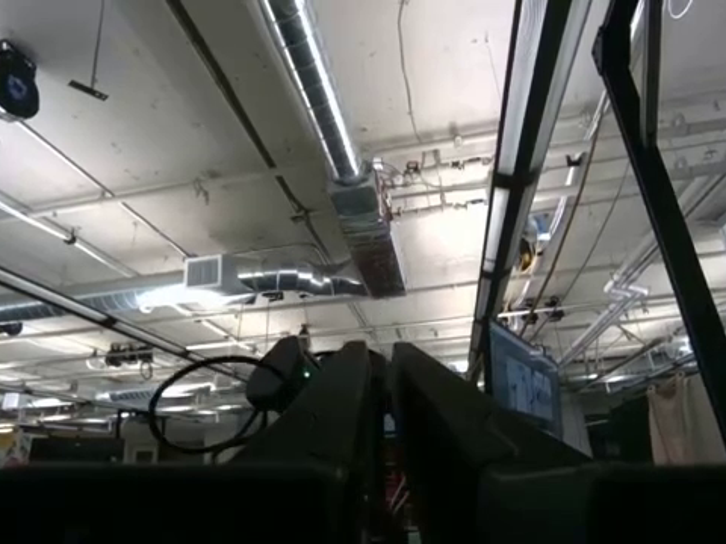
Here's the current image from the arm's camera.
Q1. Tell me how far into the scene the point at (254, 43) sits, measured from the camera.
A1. 196.5 cm

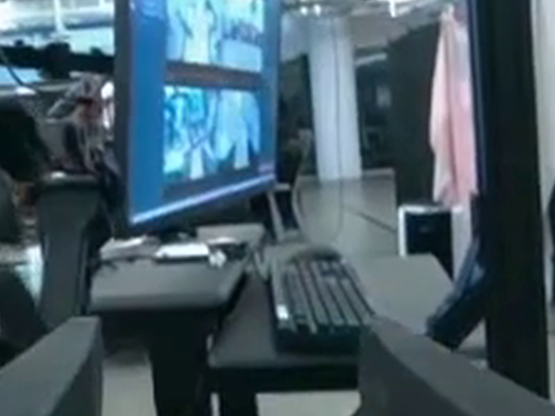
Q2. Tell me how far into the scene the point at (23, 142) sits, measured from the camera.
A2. 49.7 cm

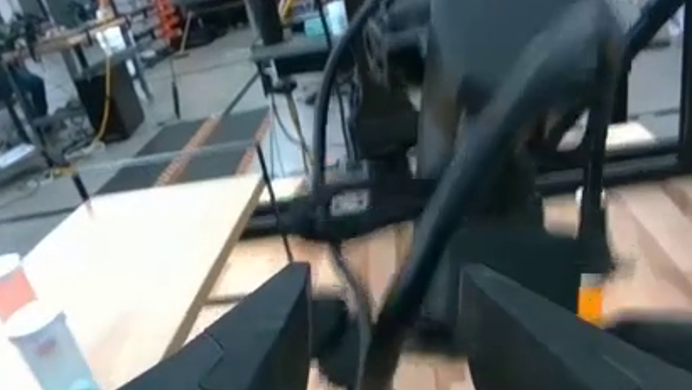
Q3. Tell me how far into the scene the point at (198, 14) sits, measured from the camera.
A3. 486.2 cm

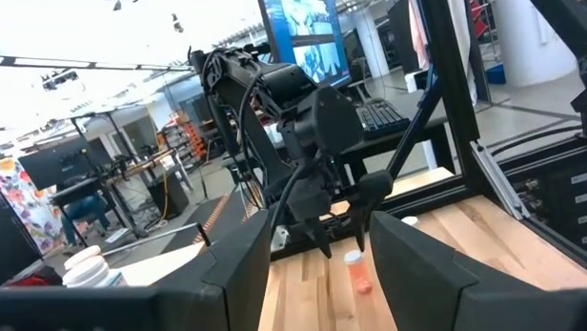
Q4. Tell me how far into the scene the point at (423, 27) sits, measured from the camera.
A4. 50.6 cm

